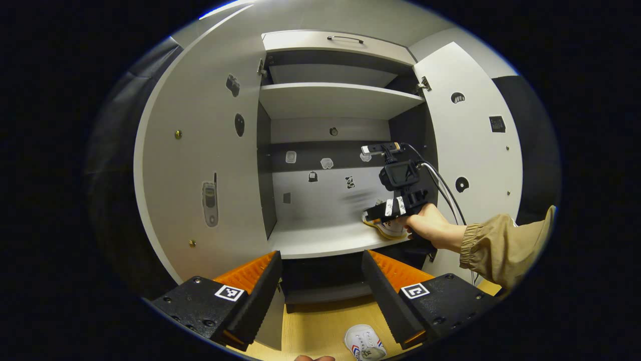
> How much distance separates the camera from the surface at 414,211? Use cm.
The surface at 414,211 has a depth from the camera of 26.8 centimetres.
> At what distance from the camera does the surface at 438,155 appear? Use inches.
Measured from the camera, the surface at 438,155 is 14.4 inches away.
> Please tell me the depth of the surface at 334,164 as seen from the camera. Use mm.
The camera is separated from the surface at 334,164 by 605 millimetres.
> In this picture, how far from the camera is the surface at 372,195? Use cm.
From the lens, the surface at 372,195 is about 63.7 centimetres away.
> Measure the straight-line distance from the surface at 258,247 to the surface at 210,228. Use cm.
The real-world distance between the surface at 258,247 and the surface at 210,228 is approximately 15.8 centimetres.
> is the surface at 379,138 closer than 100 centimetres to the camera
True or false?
True
